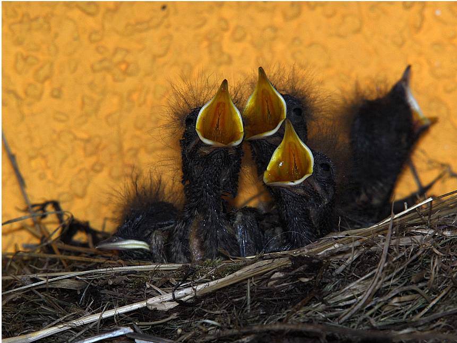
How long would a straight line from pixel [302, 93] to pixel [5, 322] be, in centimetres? Estimated: 9.8 centimetres.
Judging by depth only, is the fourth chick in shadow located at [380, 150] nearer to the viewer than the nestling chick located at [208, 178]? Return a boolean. false
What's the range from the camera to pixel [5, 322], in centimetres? 18.5 centimetres, roughly.
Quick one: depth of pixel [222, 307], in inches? About 6.8 inches.
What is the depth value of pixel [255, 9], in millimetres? I'd say 238 millimetres.
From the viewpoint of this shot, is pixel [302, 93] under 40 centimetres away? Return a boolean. true
